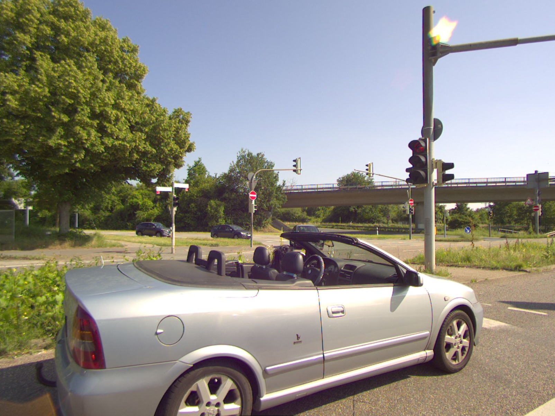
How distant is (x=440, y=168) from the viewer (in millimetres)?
8764

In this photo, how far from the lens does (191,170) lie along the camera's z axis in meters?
54.3

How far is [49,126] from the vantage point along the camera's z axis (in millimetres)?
17953

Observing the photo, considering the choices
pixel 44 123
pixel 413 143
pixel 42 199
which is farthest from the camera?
pixel 42 199

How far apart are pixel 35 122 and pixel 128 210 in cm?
4023

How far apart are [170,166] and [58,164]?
301 inches

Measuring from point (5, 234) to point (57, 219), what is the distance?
350cm

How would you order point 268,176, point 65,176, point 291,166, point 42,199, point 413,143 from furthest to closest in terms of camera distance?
1. point 268,176
2. point 42,199
3. point 291,166
4. point 65,176
5. point 413,143

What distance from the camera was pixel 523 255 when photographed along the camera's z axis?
10589mm

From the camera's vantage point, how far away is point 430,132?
9079 millimetres

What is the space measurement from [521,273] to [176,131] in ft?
61.8

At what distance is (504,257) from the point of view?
34.7 feet

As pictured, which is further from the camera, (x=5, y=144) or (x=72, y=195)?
(x=72, y=195)

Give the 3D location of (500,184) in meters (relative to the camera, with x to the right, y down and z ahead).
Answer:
(32.48, -3.23, 51.47)

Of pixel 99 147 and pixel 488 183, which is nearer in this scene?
pixel 99 147

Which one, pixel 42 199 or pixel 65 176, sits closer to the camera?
pixel 65 176

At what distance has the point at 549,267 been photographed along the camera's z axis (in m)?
10.0

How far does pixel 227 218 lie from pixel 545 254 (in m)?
39.7

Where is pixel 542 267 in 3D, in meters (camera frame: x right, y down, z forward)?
(7.53, 1.62, 10.06)

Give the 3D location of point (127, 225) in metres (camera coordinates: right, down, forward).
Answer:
(-23.76, 2.66, 53.06)

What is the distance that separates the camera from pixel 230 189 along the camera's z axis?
50541mm

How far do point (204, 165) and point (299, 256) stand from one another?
5293cm

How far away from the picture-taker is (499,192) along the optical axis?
54823 mm
